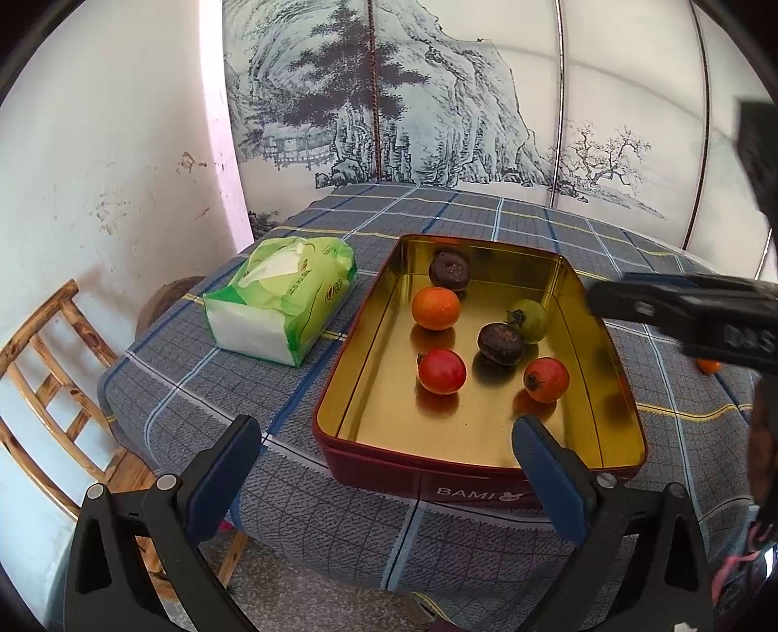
how far is the dark brown fruit seen at (501,343) from the orange seen at (436,308) in real life
Give it in millimetres. Answer in JSON.
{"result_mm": 57}
gripper aperture needed for the red tomato-like fruit seen at (441,369) in millimetres? Answer in JSON.
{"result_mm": 31}
What would you say the width of the orange seen at (436,308) is in millimetres? Answer in JSON.
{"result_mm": 39}
The orange seen at (436,308) or the red tomato-like fruit seen at (441,369): which one is farther away from the camera? Answer in JSON.
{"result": "orange"}
